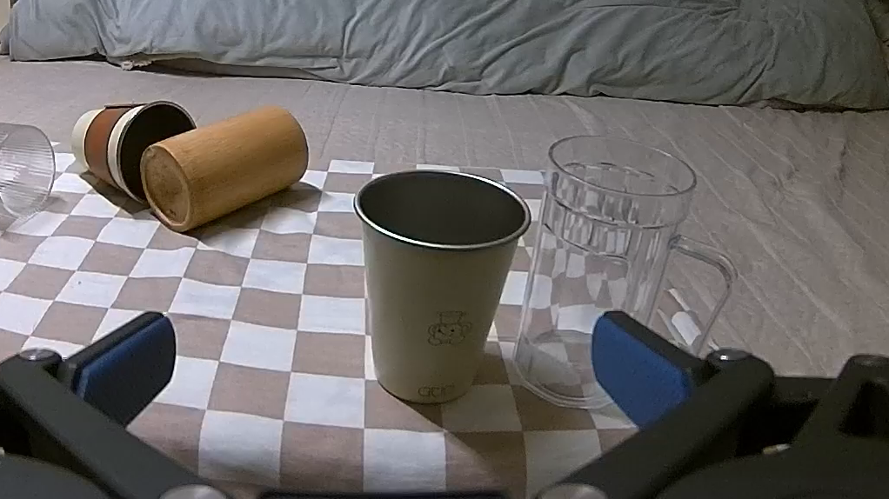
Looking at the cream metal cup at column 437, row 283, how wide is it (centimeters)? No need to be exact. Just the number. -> 7
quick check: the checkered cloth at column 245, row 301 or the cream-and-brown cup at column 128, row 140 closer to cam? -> checkered cloth
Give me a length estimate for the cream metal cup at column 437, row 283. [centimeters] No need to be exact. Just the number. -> 12
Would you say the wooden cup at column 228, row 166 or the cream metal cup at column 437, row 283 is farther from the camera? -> wooden cup
